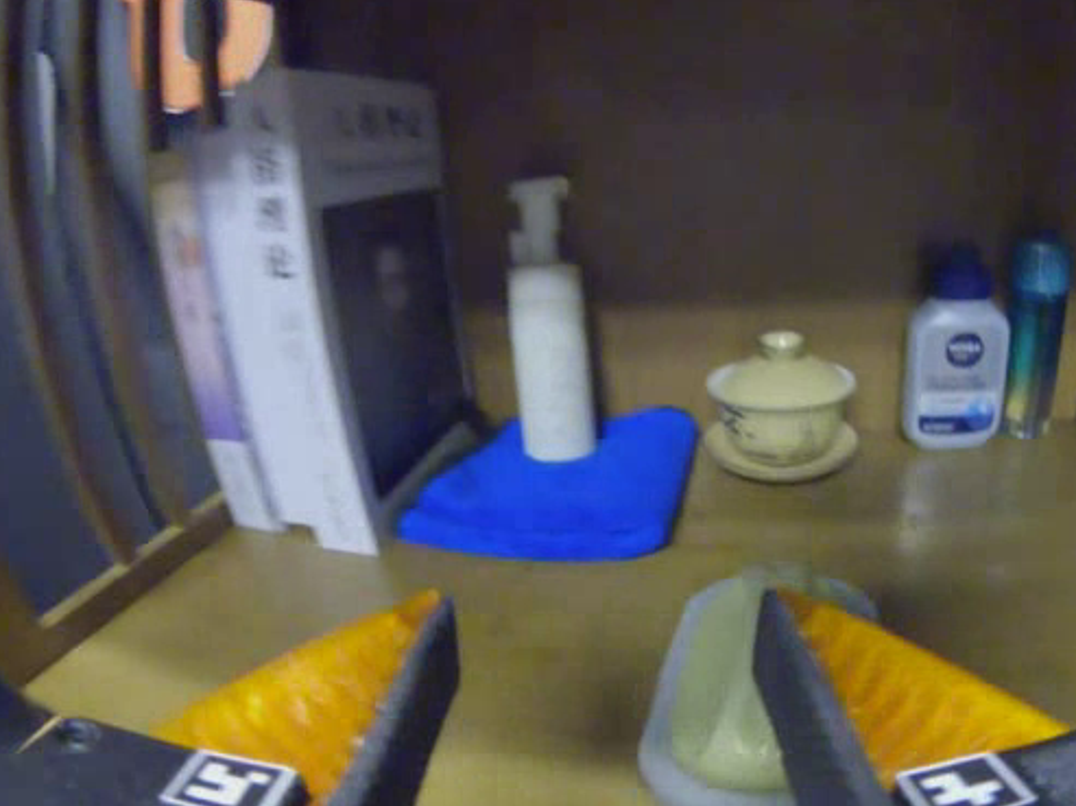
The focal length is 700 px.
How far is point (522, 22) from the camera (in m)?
0.392
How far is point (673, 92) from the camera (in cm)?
39.1
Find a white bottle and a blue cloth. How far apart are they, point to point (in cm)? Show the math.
White bottle: pixel (548, 341), depth ~ 39.4 cm
Blue cloth: pixel (588, 510), depth ~ 32.2 cm
Offset across the image ~ 9.3 cm
Depth offset = 39.4 - 32.2 = 7.2 cm
Total distance = sqrt(offset across the image**2 + depth offset**2) = sqrt(9.3**2 + 7.2**2) = 11.8 cm
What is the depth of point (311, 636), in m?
0.252
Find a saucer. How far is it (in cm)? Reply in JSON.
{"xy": [821, 466], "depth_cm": 36.1}
